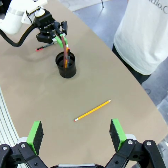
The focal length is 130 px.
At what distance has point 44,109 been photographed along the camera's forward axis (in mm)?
529

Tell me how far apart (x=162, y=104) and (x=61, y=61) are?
139.7cm

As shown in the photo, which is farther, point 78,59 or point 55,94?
point 78,59

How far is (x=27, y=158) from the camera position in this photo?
8.0 cm

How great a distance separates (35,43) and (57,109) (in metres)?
0.405

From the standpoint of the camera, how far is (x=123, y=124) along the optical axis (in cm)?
50.4

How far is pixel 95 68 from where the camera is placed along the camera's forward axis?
60.6cm

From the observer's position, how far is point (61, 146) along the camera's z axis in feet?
1.538

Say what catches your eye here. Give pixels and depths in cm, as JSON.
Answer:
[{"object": "holder", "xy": [67, 72], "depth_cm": 54.5}, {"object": "pencil", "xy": [92, 110], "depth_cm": 52.1}]

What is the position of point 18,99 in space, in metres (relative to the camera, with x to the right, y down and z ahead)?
(-0.309, 0.073, 0.545)

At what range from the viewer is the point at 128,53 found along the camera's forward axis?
70.2 cm

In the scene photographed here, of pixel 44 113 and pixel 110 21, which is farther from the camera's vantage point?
pixel 110 21

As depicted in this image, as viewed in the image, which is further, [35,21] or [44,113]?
[44,113]

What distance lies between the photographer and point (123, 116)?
517mm

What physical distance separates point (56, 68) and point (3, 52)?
14.70 inches

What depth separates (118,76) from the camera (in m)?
0.589

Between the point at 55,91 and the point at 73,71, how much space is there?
0.122 m

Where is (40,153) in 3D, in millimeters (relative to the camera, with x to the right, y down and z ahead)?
(-177, 290, 454)
